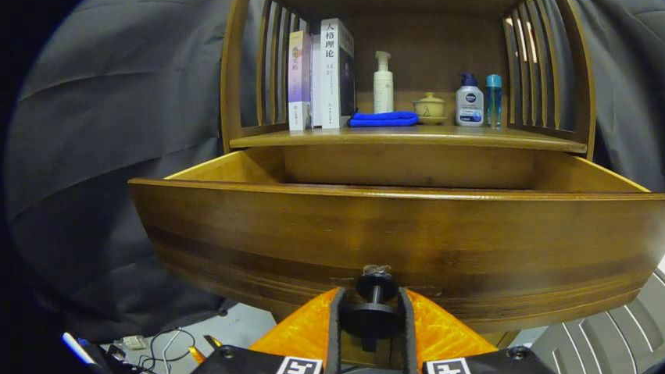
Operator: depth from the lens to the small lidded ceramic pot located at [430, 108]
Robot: 0.494 metres
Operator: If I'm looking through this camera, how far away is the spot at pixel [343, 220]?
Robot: 0.144 metres
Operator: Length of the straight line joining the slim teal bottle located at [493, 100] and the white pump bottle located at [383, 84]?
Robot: 0.247 metres
